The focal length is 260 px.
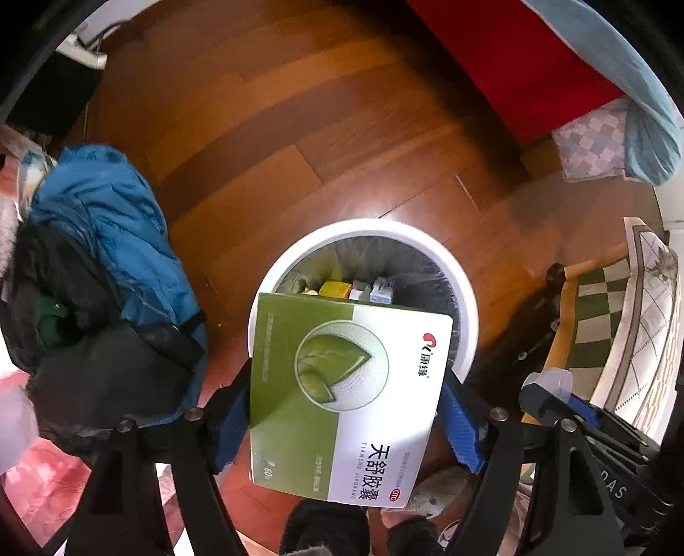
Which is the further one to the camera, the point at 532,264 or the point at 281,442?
the point at 532,264

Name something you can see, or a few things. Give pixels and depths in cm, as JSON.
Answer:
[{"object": "white trash bin", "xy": [468, 317], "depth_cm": 26.5}, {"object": "wooden floor", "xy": [299, 128], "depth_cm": 48.9}]

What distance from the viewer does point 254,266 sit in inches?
19.27

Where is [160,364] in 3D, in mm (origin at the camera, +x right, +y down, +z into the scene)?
(-233, 94, 262)

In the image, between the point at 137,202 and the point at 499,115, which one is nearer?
the point at 137,202

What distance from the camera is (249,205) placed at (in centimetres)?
48.2

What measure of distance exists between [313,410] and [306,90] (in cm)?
65.9

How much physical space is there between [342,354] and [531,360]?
0.702m

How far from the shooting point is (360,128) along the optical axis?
0.506 metres

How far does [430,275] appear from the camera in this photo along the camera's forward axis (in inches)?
11.55

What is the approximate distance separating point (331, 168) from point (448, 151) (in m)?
0.294

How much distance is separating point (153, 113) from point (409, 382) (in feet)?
2.624

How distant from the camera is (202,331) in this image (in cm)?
39.5

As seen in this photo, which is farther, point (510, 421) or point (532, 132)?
point (532, 132)

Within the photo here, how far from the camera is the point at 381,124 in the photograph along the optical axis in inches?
20.16

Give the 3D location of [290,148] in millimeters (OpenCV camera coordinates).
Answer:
(-115, -300, 488)

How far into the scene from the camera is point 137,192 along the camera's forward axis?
11.44 inches

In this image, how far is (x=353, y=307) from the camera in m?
0.090
